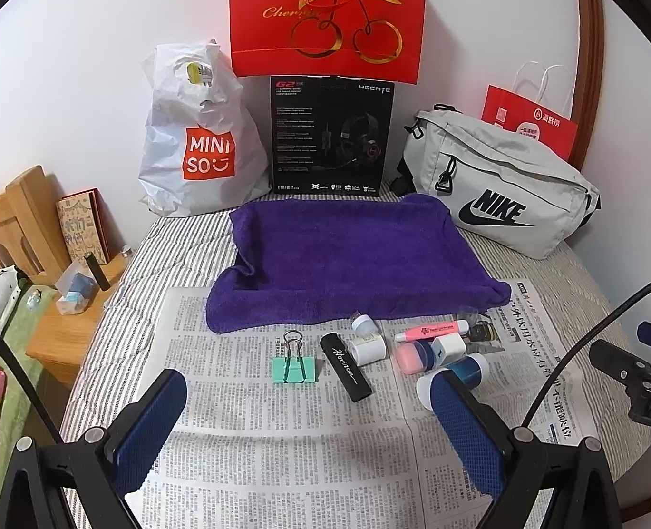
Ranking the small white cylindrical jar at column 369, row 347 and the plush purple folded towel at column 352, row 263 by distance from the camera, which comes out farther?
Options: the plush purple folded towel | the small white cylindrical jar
the plush purple folded towel

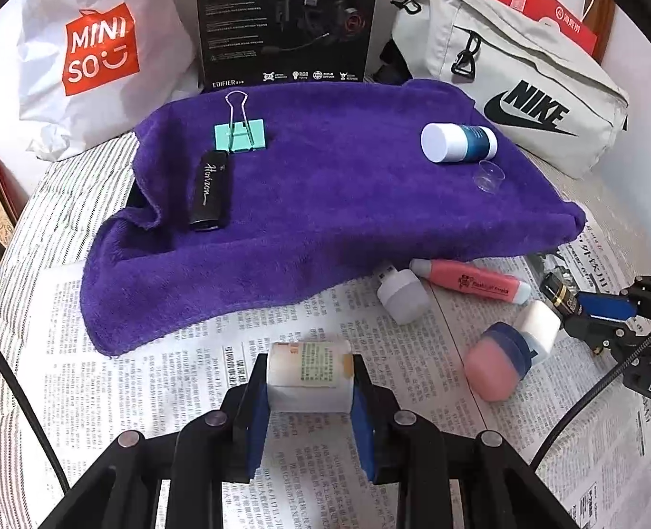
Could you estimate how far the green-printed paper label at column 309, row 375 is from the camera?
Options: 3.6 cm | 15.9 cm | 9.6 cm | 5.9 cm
9.6 cm

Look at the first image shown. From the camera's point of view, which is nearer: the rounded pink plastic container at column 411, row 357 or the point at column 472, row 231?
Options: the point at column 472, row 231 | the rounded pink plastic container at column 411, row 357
the rounded pink plastic container at column 411, row 357

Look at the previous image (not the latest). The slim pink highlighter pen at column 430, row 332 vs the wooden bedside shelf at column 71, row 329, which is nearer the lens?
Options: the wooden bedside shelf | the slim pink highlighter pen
the slim pink highlighter pen

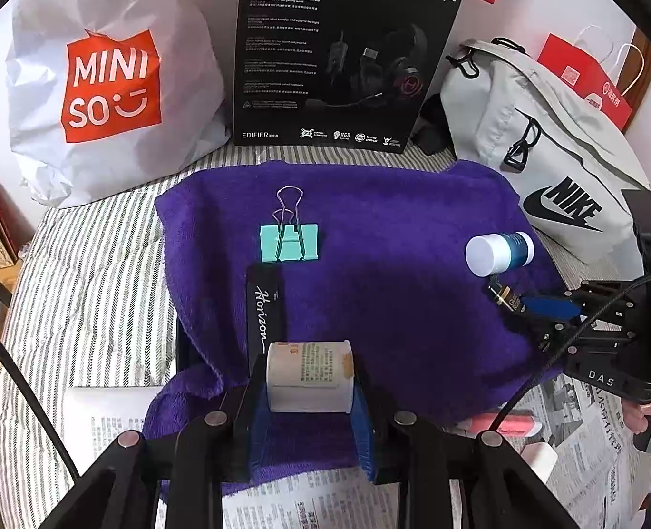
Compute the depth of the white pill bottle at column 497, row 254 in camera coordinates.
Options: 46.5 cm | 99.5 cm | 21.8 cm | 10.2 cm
21.8 cm

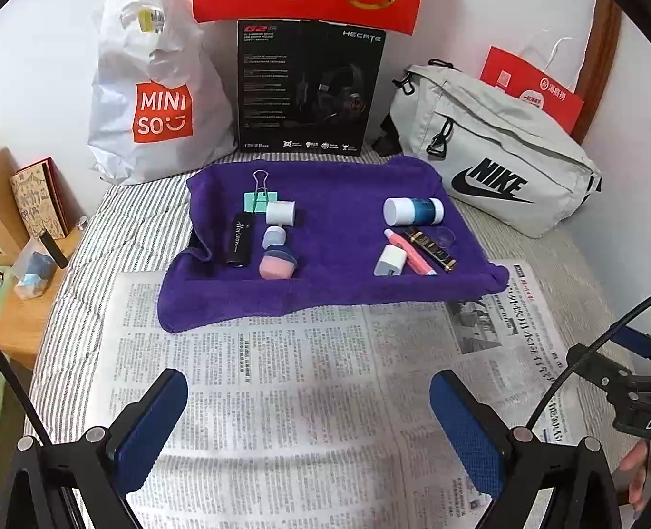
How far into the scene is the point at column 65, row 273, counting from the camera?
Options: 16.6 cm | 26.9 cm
26.9 cm

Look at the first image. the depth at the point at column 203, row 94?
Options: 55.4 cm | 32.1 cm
32.1 cm

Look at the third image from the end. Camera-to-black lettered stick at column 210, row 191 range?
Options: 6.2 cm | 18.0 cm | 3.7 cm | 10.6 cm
18.0 cm

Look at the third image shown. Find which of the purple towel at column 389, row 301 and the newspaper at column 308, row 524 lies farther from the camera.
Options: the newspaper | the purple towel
the purple towel

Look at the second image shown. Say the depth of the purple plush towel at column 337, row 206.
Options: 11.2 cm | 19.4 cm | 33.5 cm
19.4 cm

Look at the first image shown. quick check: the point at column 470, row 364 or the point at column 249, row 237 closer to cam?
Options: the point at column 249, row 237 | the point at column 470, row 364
the point at column 470, row 364

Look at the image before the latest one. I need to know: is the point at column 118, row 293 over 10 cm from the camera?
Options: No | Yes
Yes

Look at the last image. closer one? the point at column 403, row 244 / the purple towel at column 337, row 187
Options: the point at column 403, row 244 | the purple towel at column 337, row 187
the point at column 403, row 244

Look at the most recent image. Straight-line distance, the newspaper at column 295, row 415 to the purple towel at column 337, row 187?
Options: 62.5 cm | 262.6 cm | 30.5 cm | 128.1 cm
30.5 cm

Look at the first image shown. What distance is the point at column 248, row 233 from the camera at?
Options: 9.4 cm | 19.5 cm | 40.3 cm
40.3 cm

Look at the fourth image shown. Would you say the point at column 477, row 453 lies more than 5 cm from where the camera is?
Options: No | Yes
Yes

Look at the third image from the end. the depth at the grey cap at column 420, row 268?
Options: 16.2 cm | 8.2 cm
16.2 cm

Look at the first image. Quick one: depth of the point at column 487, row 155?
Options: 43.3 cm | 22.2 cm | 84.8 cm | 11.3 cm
43.3 cm

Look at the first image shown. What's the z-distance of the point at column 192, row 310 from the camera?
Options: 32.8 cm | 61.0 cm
32.8 cm

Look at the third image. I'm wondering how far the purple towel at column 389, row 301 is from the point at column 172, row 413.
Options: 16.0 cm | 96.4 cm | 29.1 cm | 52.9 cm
16.0 cm

